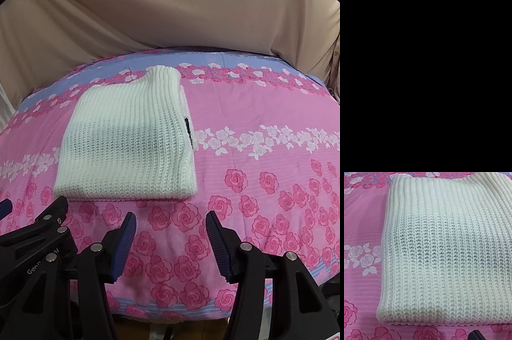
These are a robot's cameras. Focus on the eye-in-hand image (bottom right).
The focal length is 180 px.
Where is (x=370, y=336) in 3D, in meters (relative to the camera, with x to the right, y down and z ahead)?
(-0.067, 0.095, 0.189)

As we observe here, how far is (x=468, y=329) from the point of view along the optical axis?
0.201 m

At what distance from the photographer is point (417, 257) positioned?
0.202 metres

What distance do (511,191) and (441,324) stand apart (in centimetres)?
22.6

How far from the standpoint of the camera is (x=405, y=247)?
20.3 cm

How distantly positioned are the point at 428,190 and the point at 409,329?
0.194 meters

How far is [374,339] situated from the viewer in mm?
188

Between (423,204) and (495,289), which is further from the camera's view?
(423,204)

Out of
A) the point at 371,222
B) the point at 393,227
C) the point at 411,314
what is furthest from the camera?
the point at 371,222

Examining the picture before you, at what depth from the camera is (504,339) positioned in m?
0.195

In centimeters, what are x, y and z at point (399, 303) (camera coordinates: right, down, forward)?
(-2.9, 4.8, 17.6)

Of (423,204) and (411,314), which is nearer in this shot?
(411,314)

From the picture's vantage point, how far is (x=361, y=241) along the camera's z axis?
0.282m

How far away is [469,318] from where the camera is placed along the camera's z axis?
180mm

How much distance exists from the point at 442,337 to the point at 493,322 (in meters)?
0.061

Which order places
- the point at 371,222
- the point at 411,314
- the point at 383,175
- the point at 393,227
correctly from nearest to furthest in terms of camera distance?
the point at 411,314 < the point at 393,227 < the point at 371,222 < the point at 383,175

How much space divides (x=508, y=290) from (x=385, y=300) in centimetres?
13.8

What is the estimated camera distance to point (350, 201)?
35.6 centimetres

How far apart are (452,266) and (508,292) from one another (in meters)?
0.071

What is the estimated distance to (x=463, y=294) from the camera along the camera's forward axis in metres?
0.184

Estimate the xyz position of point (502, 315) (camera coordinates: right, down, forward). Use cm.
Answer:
(8.2, 6.0, 17.4)

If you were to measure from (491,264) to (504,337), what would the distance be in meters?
0.095
